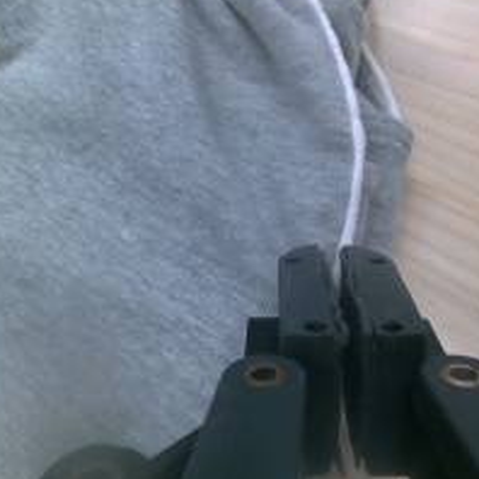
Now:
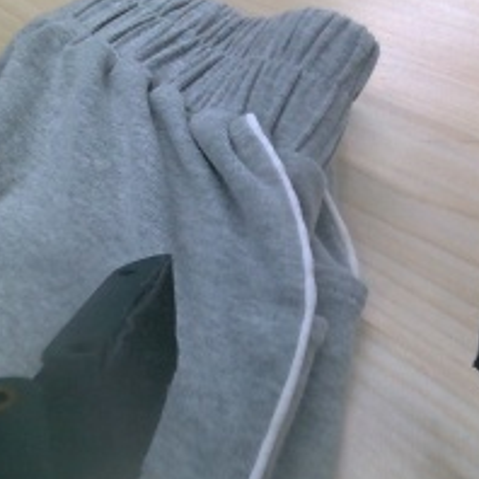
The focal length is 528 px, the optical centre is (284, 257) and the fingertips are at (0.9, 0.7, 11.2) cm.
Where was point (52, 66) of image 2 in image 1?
out of view
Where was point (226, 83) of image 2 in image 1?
out of view
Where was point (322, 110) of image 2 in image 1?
out of view
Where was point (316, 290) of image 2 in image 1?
[364, 133]
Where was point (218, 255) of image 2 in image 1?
[255, 107]
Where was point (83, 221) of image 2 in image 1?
[96, 72]
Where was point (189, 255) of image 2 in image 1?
[217, 109]
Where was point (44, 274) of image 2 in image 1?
[62, 136]
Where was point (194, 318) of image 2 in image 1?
[233, 172]
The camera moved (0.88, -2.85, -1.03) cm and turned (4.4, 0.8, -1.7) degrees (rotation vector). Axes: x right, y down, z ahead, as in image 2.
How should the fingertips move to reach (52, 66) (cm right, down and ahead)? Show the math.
In image 1: out of view, so can't triangulate
Depth ≈ 18.6 cm
Right of the camera = (x - centre x) * depth / focal length = (52 - 284) * 18.6 / 528 = -8.2 cm
Down from the camera = (y - centre y) * depth / focal length = (66 - 257) * 18.6 / 528 = -6.7 cm
Offset = (right, down, depth) - fingertips = (-8.2, -6.7, 18.6) - (0.9, 0.7, 11.2) = (-9.1, -7.4, 7.4) cm
Would the fingertips close on that exact spot? no
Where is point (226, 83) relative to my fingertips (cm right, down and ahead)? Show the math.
In image 1: out of view, so can't triangulate
Depth ≈ 17.5 cm
Right of the camera = (x - centre x) * depth / focal length = (226 - 284) * 17.5 / 528 = -1.9 cm
Down from the camera = (y - centre y) * depth / focal length = (83 - 257) * 17.5 / 528 = -5.8 cm
Offset = (right, down, depth) - fingertips = (-1.9, -5.8, 17.5) - (0.9, 0.7, 11.2) = (-2.8, -6.5, 6.3) cm
Would the fingertips close on that exact spot? no
